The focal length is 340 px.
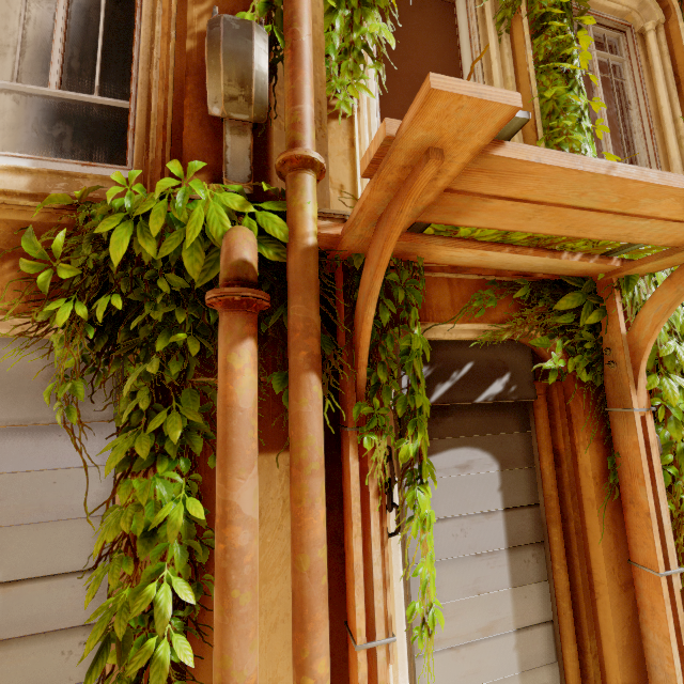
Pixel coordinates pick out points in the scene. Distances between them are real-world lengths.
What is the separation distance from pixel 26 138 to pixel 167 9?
4.32ft

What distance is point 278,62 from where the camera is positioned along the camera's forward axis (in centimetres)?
191

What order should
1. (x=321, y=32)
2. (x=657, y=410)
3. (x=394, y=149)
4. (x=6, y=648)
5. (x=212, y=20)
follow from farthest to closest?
(x=657, y=410)
(x=321, y=32)
(x=6, y=648)
(x=212, y=20)
(x=394, y=149)

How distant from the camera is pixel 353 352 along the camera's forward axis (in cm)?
194

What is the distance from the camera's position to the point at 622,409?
2.53 meters

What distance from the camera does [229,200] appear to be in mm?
1675

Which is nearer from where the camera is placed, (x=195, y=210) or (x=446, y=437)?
(x=195, y=210)

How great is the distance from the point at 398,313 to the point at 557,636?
2.70 m

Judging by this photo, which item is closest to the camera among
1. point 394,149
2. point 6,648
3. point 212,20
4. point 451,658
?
point 394,149

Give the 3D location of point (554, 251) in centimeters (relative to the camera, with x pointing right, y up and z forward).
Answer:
(141, 60, 227)

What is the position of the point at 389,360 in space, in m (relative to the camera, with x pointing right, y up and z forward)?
(0.28, -0.11, 2.01)

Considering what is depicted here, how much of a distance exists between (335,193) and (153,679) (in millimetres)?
2724

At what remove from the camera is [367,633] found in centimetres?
191

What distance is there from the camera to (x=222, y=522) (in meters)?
1.27

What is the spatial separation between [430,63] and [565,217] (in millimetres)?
4981

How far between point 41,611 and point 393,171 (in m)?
2.79

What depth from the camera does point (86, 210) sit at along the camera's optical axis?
1803 mm

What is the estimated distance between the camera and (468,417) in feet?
8.73

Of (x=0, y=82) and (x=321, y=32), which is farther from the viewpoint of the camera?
(x=0, y=82)

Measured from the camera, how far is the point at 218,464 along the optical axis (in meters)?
1.32

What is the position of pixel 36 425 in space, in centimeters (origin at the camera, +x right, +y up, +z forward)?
(-173, -48, 194)

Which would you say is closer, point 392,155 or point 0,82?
point 392,155

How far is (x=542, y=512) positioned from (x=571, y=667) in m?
1.03
